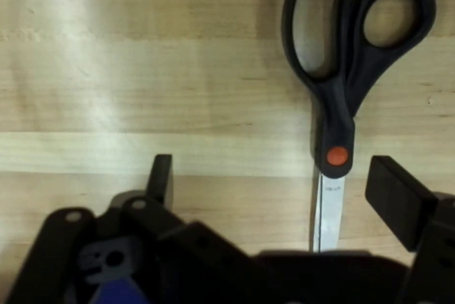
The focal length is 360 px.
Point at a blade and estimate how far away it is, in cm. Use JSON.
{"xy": [329, 204], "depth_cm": 21.5}
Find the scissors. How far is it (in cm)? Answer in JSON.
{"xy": [362, 59], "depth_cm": 17.8}
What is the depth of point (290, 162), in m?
0.209
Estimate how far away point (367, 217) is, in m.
0.218
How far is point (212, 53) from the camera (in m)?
0.190
